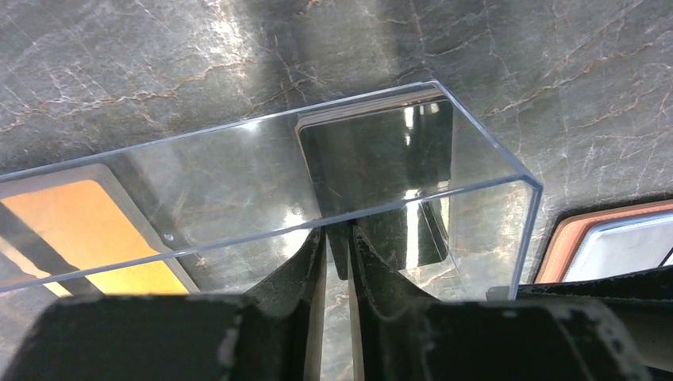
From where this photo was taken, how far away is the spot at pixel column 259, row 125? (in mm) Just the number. 129
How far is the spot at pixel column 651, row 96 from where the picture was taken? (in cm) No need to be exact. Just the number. 14
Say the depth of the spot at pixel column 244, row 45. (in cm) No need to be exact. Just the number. 11
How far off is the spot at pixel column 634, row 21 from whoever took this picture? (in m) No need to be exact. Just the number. 0.12
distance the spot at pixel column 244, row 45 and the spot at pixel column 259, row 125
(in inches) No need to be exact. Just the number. 1
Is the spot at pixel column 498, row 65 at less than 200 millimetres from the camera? Yes.
